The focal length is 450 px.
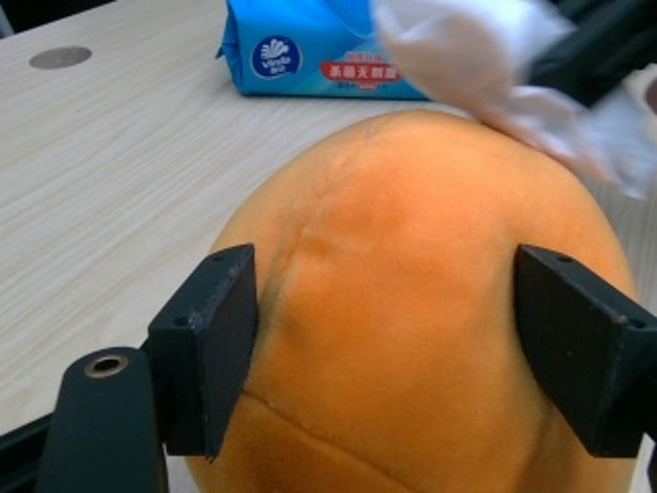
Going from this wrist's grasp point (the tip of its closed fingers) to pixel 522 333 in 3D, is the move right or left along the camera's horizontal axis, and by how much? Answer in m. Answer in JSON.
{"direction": "right", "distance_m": 0.026}

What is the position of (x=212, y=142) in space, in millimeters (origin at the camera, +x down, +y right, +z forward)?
(-68, -76, 295)

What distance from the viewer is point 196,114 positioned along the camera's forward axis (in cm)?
32.3

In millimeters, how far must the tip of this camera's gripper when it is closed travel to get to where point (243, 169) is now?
182

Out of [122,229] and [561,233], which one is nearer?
[561,233]

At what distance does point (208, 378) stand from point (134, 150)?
0.258 m

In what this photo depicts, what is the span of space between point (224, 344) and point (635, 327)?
0.208 feet

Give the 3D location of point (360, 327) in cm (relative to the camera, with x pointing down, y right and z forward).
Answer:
(1.6, 0.6, 8.6)

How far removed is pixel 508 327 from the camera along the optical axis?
3.47 inches

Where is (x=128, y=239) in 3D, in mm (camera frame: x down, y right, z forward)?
(-4, -102, 231)

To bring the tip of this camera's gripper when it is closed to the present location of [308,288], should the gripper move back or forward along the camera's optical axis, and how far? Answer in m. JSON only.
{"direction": "back", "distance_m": 0.024}

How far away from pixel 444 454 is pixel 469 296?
1.16 inches

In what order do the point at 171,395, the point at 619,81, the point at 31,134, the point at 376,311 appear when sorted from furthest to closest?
the point at 31,134
the point at 619,81
the point at 376,311
the point at 171,395

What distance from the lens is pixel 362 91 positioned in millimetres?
323

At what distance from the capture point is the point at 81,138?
301 mm

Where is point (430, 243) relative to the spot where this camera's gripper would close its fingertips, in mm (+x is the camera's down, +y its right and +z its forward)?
(-8, 6, -26)

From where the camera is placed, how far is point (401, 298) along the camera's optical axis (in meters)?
0.085

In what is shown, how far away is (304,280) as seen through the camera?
8.9 cm

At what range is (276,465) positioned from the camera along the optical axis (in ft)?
0.284

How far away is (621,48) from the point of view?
0.119 m

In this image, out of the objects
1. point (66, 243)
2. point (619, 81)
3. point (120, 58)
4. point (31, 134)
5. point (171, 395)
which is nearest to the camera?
point (171, 395)

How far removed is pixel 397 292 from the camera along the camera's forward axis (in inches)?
3.36

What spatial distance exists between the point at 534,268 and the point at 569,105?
0.060 meters

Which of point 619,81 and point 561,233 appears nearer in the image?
point 561,233

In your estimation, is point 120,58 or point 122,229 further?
point 120,58

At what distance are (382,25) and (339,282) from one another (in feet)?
0.224
